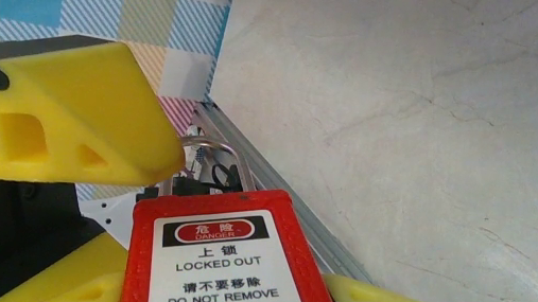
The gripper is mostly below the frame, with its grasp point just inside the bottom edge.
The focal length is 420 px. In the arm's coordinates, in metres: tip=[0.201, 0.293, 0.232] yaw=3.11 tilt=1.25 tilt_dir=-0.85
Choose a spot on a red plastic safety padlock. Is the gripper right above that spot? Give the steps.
Red plastic safety padlock: at (229, 292)
Where the gripper would land: right of the picture
Error right in the picture: about 0.018 m, ignoring height (the point only appears left of the landing spot because of the viewpoint)
Error up in the picture: about 0.002 m
Picture right, in the arm's axes = (cos(yaw), sin(yaw)) = (cos(3.11), sin(3.11)) = (-1.000, 0.032)
Picture up, in the arm's axes = (-sin(yaw), cos(yaw)) = (-0.032, -1.000)
Move = error right * picture right + error up * picture up = 0.018 * (-1.000, 0.032) + 0.002 * (-0.032, -1.000) = (-0.018, -0.001) m
Goal = tip + move = (0.201, 0.293) + (-0.018, -0.001) = (0.183, 0.292) m
Distance to move = sqrt((-0.018)^2 + (-0.001)^2) = 0.018 m
Lined up (within 0.02 m)? 0.018 < 0.02, so yes
